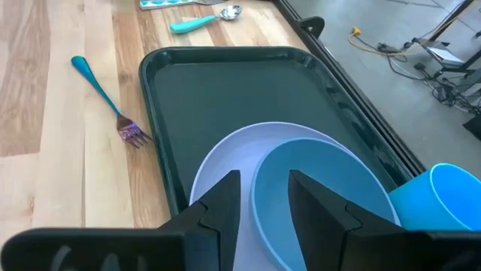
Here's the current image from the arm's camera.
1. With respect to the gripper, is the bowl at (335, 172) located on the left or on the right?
right
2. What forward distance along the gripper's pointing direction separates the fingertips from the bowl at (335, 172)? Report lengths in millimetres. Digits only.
164
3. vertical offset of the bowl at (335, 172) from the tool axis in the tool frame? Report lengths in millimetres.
88 down
